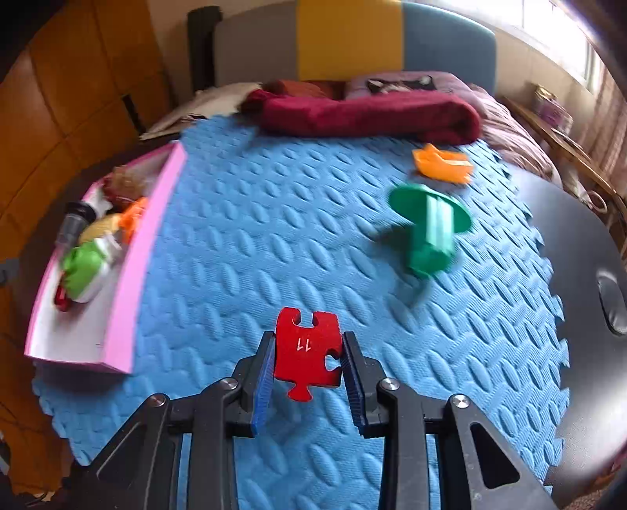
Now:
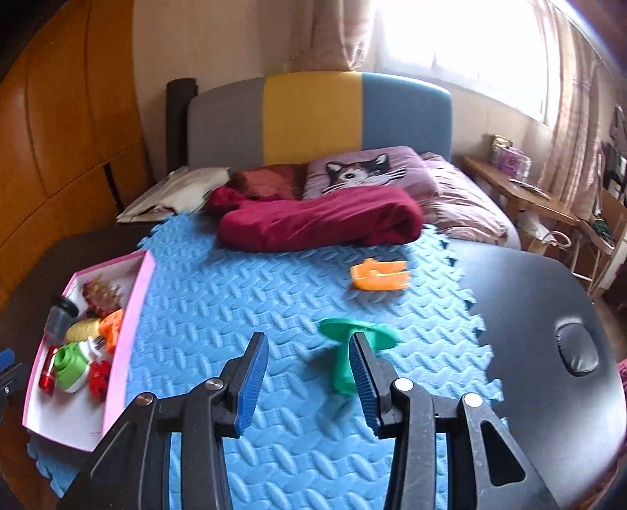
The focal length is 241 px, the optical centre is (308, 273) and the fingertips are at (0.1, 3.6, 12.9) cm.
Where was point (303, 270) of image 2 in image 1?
[357, 154]
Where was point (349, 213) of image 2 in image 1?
[406, 104]
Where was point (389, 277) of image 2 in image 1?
[452, 166]
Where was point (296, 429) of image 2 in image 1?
[363, 315]
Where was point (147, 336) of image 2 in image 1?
[175, 220]
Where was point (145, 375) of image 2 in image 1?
[170, 262]
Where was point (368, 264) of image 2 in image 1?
[430, 151]
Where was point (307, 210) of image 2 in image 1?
[358, 102]
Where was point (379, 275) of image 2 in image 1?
[442, 161]
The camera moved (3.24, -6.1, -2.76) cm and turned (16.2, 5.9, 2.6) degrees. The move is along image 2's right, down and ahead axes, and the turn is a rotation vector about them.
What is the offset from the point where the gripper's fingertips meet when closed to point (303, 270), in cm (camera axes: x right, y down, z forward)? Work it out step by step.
In image 1: (357, 154)
Lens distortion: too large to triangulate
Depth ≈ 31.3 cm
Right of the camera = (x − centre x) × depth / focal length = (303 − 308) × 31.3 / 241 = -0.6 cm
Down from the camera = (y − centre y) × depth / focal length = (270 − 273) × 31.3 / 241 = -0.4 cm
Offset = (right, down, depth) − fingertips = (-0.6, -0.4, 31.3) − (0.1, 3.6, 12.9) = (-0.7, -4.0, 18.4) cm
Would closing now pinch that exact spot? no
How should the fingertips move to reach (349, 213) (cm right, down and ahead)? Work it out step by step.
In image 1: (406, 104)
Lens distortion: too large to triangulate
Depth ≈ 32.3 cm
Right of the camera ≈ 5.7 cm
Down from the camera ≈ -8.4 cm
Offset = (right, down, depth) − fingertips = (5.7, -8.4, 32.3) − (0.1, 3.6, 12.9) = (5.6, -12.0, 19.4) cm
Would closing now pinch that exact spot? no
